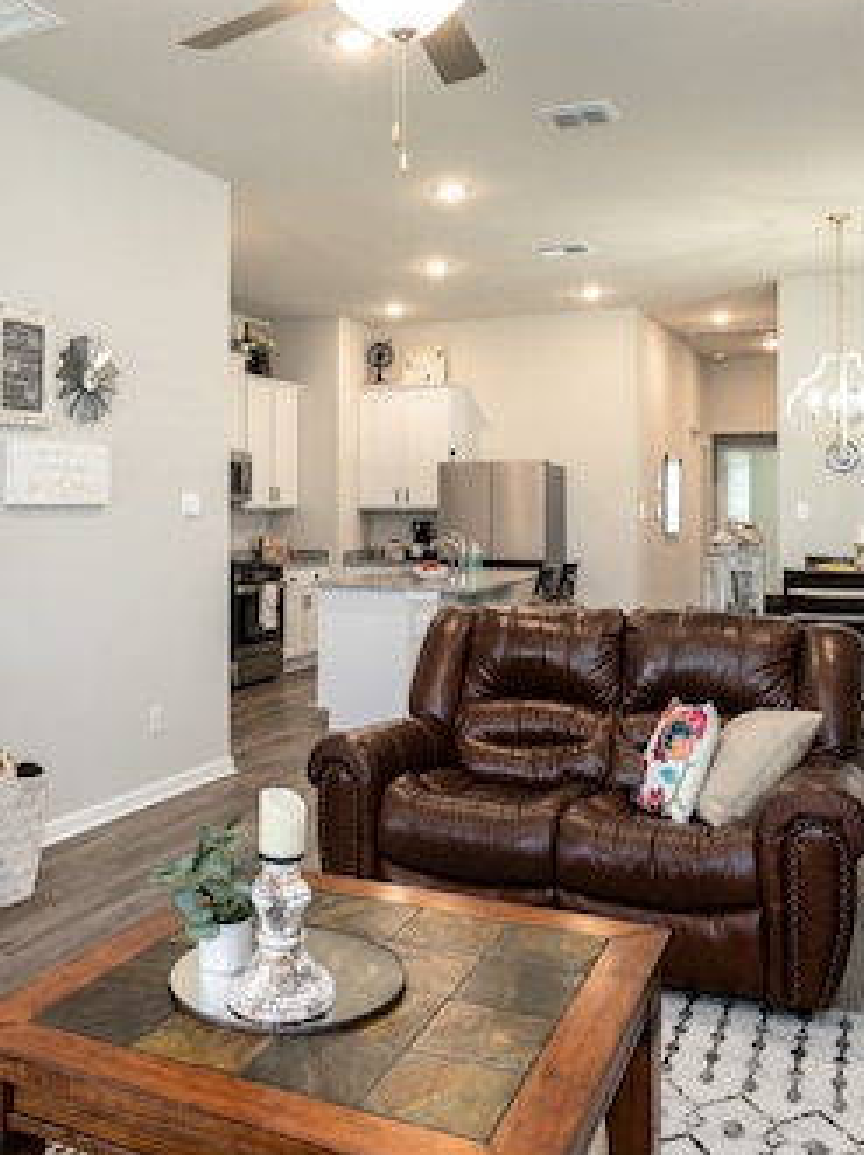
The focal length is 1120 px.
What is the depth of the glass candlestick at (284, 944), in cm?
191.3
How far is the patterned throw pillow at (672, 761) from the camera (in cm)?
329.3
